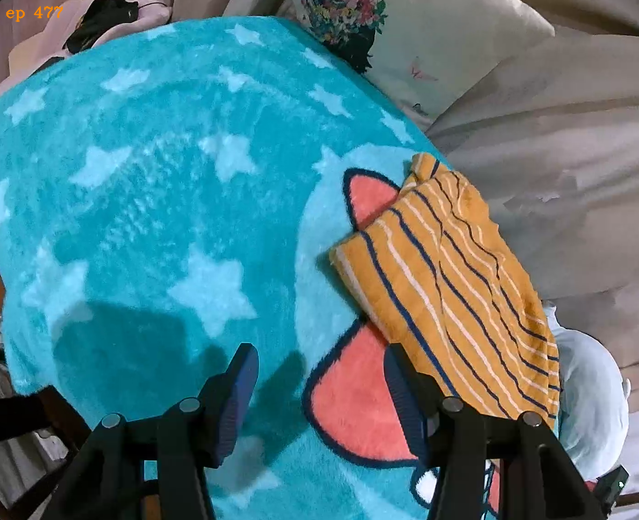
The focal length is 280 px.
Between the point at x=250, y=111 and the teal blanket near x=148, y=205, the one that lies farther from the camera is the point at x=250, y=111.
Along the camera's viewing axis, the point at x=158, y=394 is 5.0 in out.
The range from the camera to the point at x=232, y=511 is 4.5 in.
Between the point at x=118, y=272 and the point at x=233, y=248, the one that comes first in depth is the point at x=118, y=272.
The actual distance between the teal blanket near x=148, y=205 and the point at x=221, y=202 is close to 2.1 in.
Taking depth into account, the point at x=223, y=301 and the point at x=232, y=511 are 5.4 in apart.
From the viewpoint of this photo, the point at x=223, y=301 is 6.6 in away.
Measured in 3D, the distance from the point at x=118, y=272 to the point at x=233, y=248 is 3.1 in.
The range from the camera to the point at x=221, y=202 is 7.5 in.
